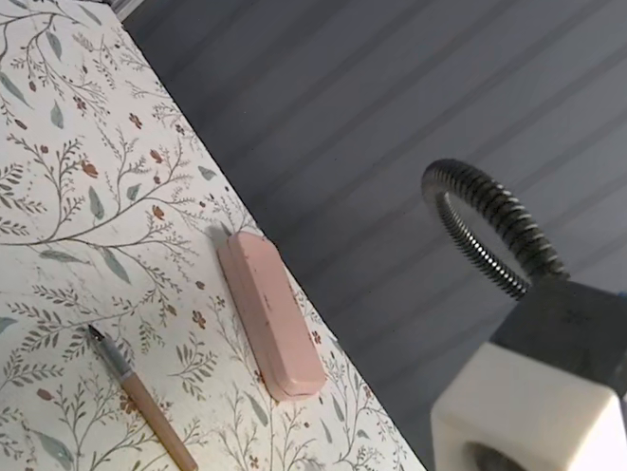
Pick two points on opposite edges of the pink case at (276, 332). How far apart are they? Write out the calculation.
Physical span ≈ 16.5 cm
Edges: (238, 233), (302, 398)
Span in pixels = √((302 − 238)² + (398 − 233)²) = 177 px
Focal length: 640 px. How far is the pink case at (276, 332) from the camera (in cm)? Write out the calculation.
Distance = focal length × physical span / span in pixels = 640 × 16.5 / 177 = 59.7 cm
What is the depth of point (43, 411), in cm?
37.8
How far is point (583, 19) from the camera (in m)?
0.685
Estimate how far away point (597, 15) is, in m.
0.682
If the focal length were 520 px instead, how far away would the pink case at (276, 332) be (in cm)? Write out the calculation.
Distance = focal length × physical span / span in pixels = 520 × 16.5 / 177 = 48.5 cm
